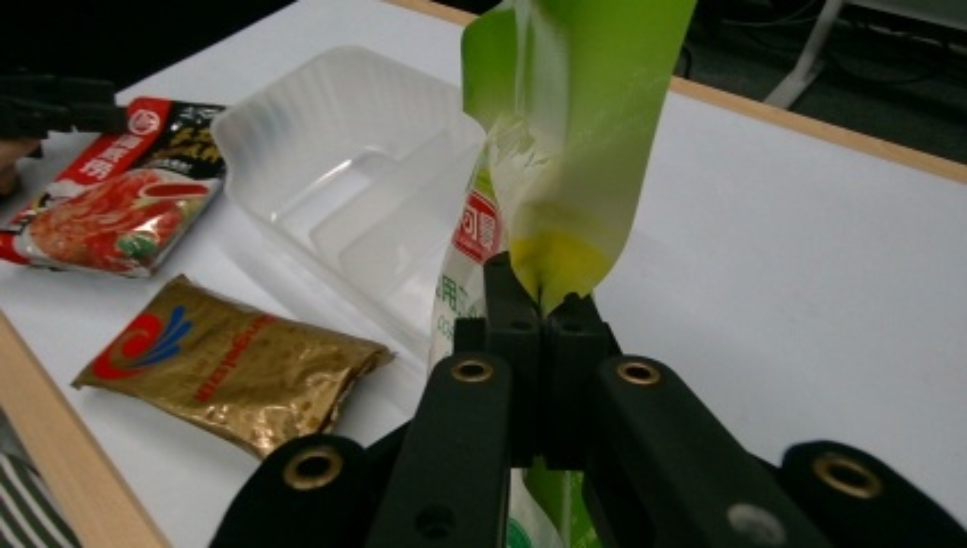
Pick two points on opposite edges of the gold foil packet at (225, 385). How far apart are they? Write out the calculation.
True size ≈ 7.7 cm
Edge pixels: (211, 429), (253, 308)
Size in pixels = √((253 - 211)² + (429 - 308)²) = 128 px
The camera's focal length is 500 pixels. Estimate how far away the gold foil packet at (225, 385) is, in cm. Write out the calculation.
Depth = focal length · true size / size in pixels = 500 · 7.7 / 128 = 30.1 cm
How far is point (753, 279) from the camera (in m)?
0.33
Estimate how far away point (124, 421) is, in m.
0.30
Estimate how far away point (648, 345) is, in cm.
30.3
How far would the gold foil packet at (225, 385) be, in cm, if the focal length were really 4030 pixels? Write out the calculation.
Depth = focal length · true size / size in pixels = 4030 · 7.7 / 128 = 242.4 cm
